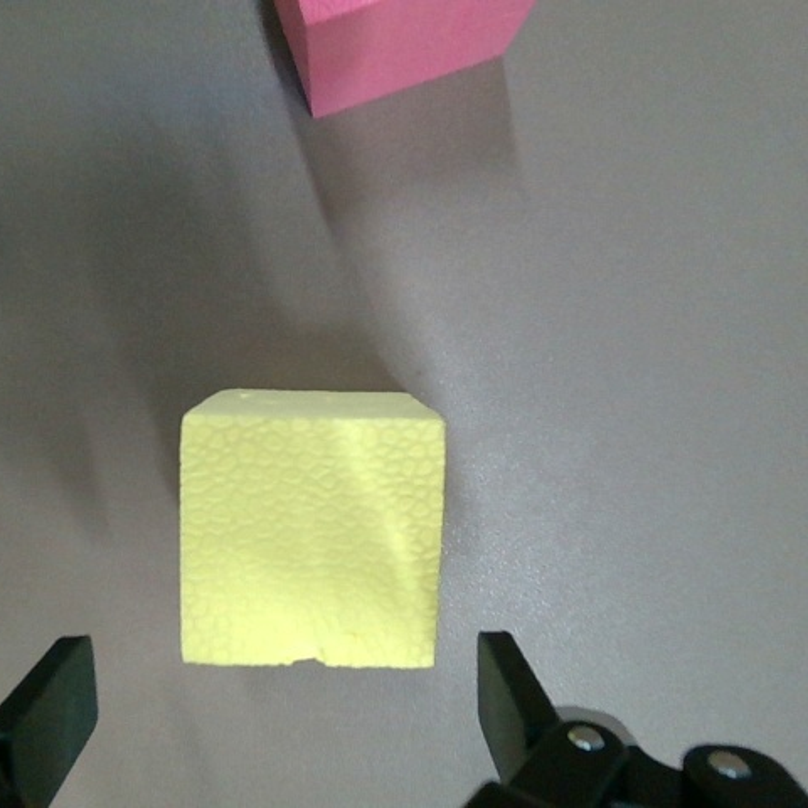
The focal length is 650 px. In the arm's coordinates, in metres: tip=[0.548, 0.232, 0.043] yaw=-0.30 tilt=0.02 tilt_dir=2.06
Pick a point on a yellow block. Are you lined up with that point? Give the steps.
Yellow block: at (310, 489)
Going straight down, the gripper lands at: (287, 643)
Error right in the picture: about 0.007 m
Error up in the picture: about 0.043 m
Picture right, in the arm's axes = (cos(yaw), sin(yaw)) = (cos(-0.30), sin(-0.30)) = (0.955, -0.296)
Picture up, in the arm's axes = (-sin(yaw), cos(yaw)) = (0.296, 0.955)
Move = error right * picture right + error up * picture up = 0.007 * (0.955, -0.296) + 0.043 * (0.296, 0.955) = (0.019, 0.039) m
Target = tip + move = (0.548, 0.232) + (0.019, 0.039) = (0.567, 0.271) m
Length of the move = sqrt(0.019^2 + 0.039^2) = 0.043 m
Lined up (within 0.02 m)? 0.043 >= 0.02, so no
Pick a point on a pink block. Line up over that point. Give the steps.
Pink block: at (362, 51)
Going straight down, the gripper lands at: (287, 643)
Error right in the picture: about 0.021 m
Error up in the picture: about 0.146 m
Picture right, in the arm's axes = (cos(yaw), sin(yaw)) = (cos(-0.30), sin(-0.30)) = (0.955, -0.296)
Picture up, in the arm's axes = (-sin(yaw), cos(yaw)) = (0.296, 0.955)
Move = error right * picture right + error up * picture up = 0.021 * (0.955, -0.296) + 0.146 * (0.296, 0.955) = (0.063, 0.133) m
Target = tip + move = (0.548, 0.232) + (0.063, 0.133) = (0.611, 0.365) m
Length of the move = sqrt(0.063^2 + 0.133^2) = 0.147 m
Lined up already (within 0.02 m)? 0.147 >= 0.02, so no
